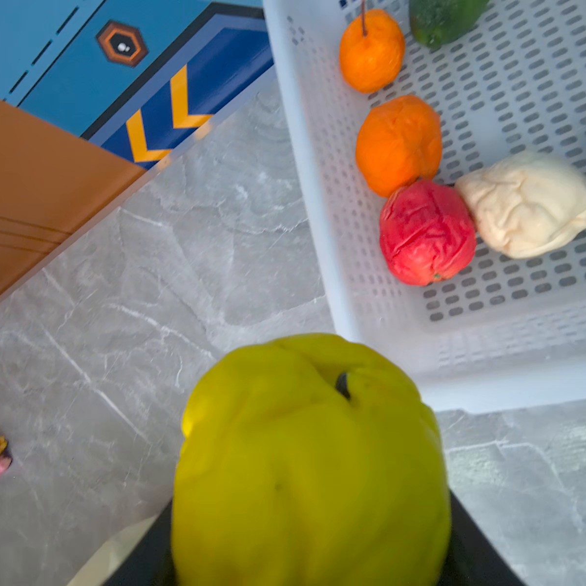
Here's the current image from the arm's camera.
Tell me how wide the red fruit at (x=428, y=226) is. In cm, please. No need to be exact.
Something like 6 cm.

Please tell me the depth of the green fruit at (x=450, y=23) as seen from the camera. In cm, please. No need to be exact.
It's roughly 26 cm from the lens.

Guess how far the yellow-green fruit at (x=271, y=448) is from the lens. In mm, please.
Estimated at 65 mm.

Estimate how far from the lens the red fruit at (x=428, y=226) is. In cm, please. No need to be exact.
The depth is 22 cm.

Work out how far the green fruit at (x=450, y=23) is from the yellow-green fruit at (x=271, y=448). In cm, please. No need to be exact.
Looks like 32 cm.

